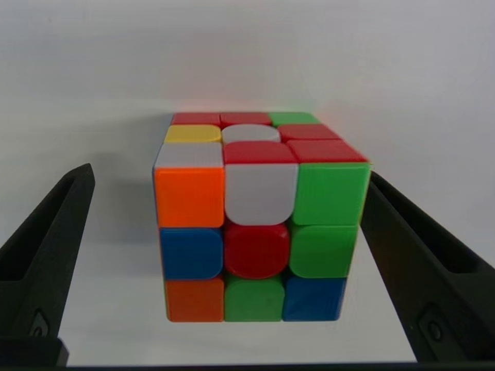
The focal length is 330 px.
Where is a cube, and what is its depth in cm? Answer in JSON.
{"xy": [261, 161], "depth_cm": 8.5}
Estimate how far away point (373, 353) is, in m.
0.19
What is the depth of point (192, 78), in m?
0.13
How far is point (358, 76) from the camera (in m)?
0.13
